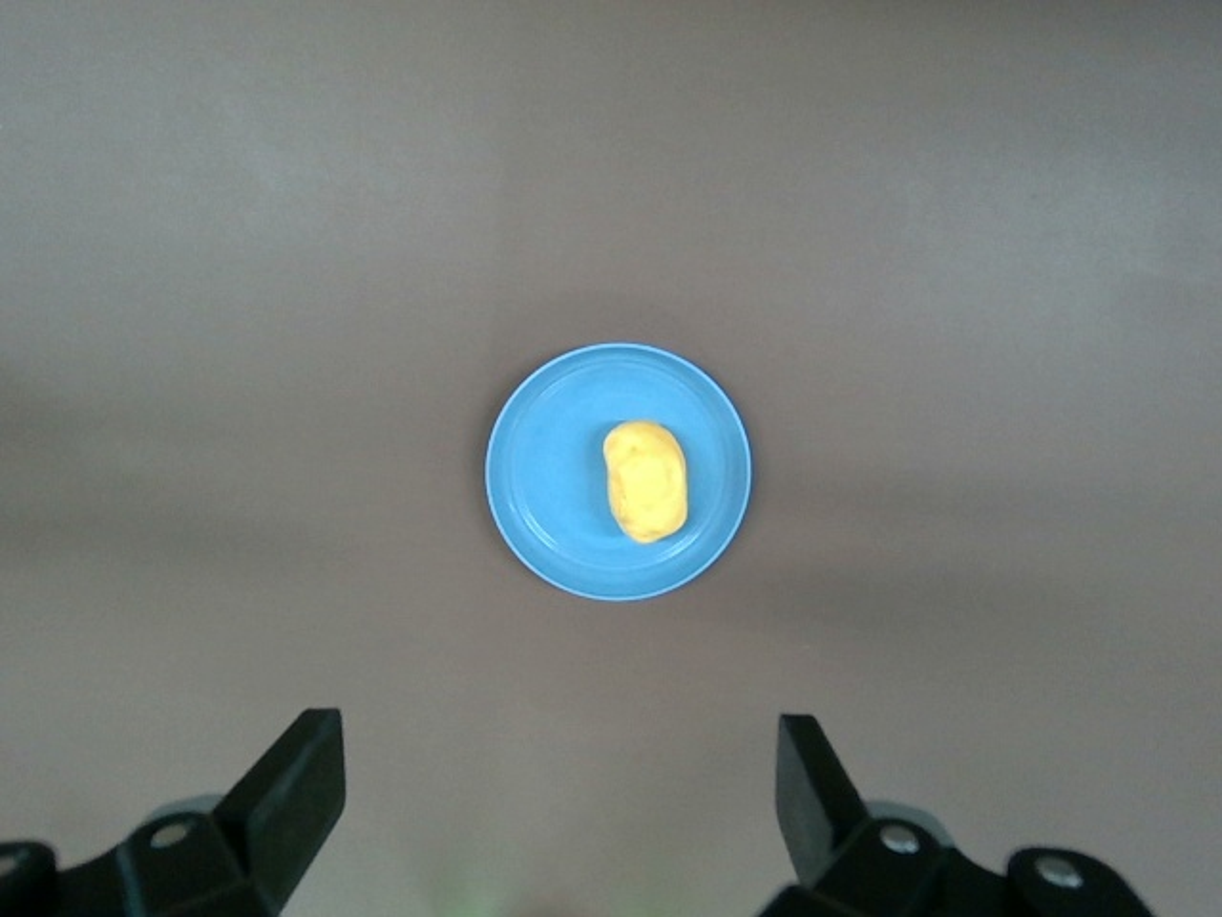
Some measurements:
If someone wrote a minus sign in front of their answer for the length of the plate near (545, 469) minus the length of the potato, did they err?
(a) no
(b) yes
(b) yes
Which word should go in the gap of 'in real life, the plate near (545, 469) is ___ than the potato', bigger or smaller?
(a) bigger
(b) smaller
(a) bigger
